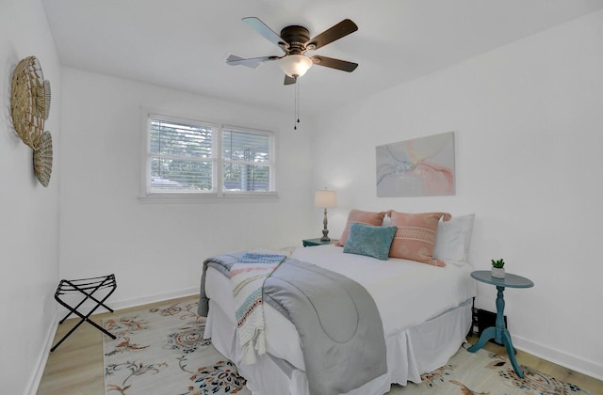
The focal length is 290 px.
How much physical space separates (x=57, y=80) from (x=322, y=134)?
331 centimetres

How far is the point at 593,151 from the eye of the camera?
217 centimetres

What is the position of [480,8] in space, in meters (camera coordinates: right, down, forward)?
(1.30, -1.36, 2.13)

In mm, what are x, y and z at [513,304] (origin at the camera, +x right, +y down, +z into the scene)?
(1835, 923, 2545)

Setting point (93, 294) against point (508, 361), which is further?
point (93, 294)

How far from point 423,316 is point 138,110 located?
144 inches

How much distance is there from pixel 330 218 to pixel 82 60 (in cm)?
355

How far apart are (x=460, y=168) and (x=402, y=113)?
38.9 inches

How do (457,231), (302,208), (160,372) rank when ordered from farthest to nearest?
(302,208), (457,231), (160,372)

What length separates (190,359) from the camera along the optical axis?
7.55 ft

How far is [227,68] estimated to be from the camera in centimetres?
312

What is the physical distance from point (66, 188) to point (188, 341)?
208 centimetres

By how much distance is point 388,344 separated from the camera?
74.3 inches

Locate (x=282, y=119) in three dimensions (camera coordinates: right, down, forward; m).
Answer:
(-0.31, -1.24, 4.69)

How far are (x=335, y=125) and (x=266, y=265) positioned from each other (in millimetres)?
2925

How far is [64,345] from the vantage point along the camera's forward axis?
2504 millimetres

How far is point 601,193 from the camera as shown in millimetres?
2123

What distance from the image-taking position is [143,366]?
2213 mm

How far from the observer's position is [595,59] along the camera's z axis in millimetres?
2172

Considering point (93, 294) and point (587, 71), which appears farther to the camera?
point (93, 294)

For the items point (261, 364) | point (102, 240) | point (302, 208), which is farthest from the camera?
point (302, 208)

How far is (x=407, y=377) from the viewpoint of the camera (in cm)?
198

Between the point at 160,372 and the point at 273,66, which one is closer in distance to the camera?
the point at 160,372
